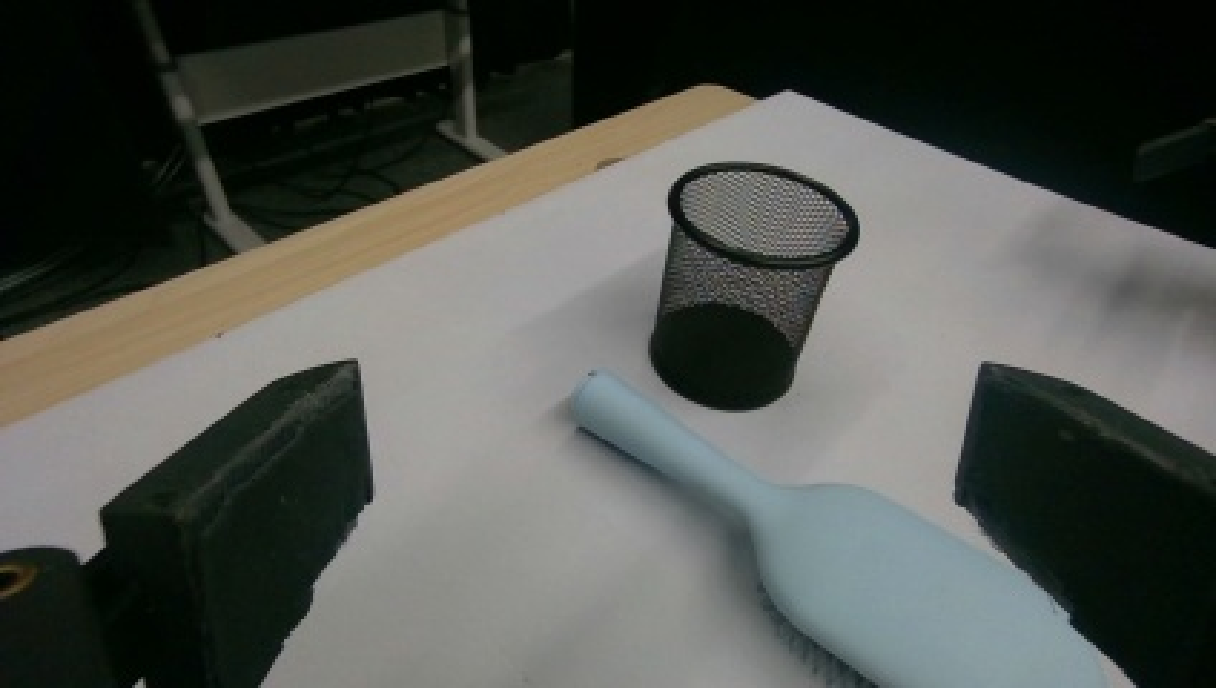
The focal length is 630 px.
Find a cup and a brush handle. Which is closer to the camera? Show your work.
Cup: pixel (761, 222), depth ≈ 33.9 cm
Brush handle: pixel (618, 414), depth ≈ 28.8 cm
Comparison: 28.8 < 33.9
Closer: brush handle
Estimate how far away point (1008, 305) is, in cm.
42.2
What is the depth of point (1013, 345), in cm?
39.3
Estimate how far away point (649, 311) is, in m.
0.386
